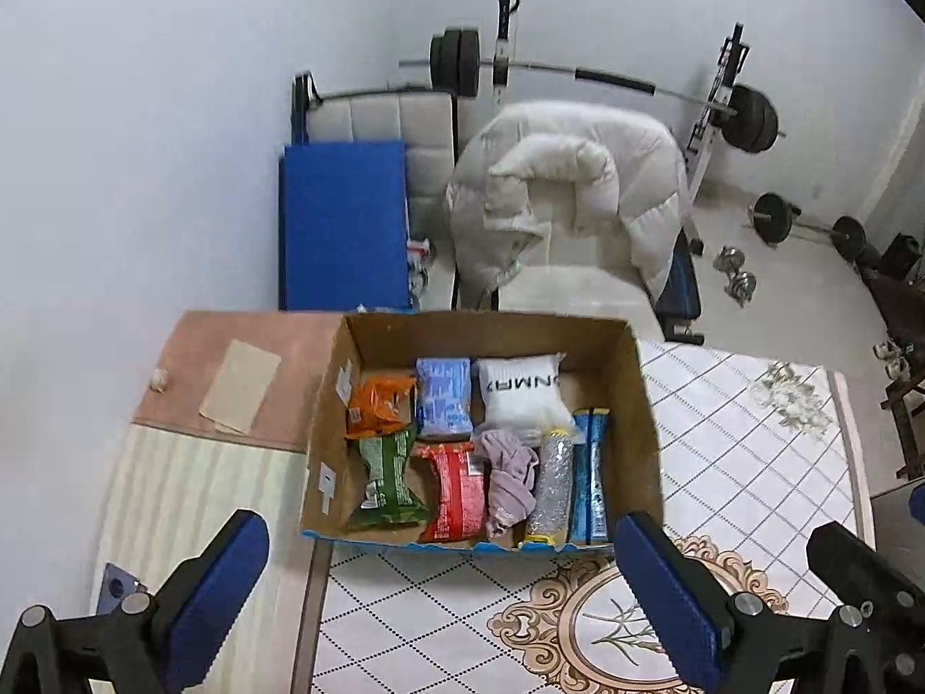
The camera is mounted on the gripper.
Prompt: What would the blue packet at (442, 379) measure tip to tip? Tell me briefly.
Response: Roughly 9.7 centimetres at its longest.

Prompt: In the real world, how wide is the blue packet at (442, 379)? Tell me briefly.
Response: That'd be about 6.0 centimetres.

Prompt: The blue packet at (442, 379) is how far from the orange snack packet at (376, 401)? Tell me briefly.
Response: Estimated: 8.3 centimetres.

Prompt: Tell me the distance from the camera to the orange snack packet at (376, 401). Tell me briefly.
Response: About 46.4 centimetres.

